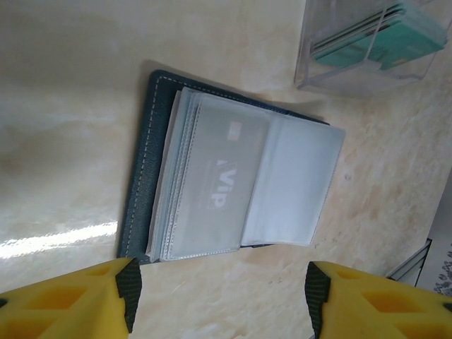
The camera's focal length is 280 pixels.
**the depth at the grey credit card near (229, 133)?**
Approximately 15.7 centimeters.

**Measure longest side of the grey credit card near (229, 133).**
Probably 9.3 centimeters.

